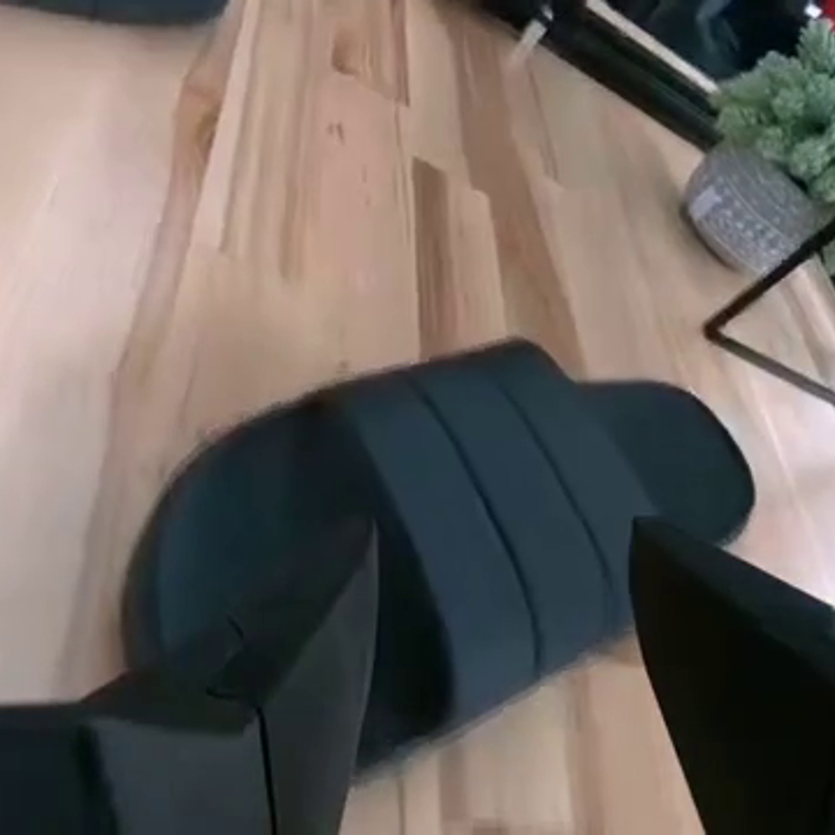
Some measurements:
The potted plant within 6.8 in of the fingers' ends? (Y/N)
N.
